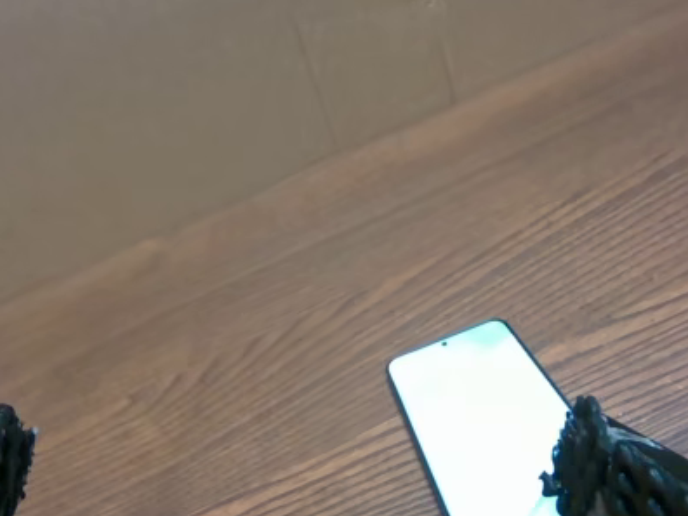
What is the lateral distance, with direction, from the gripper tips to the smartphone in inches? Roughly is fine.
right: 4 inches
Tell me the distance from the viewpoint to the smartphone. (Unit: inches) Roughly is fine.
~12 inches
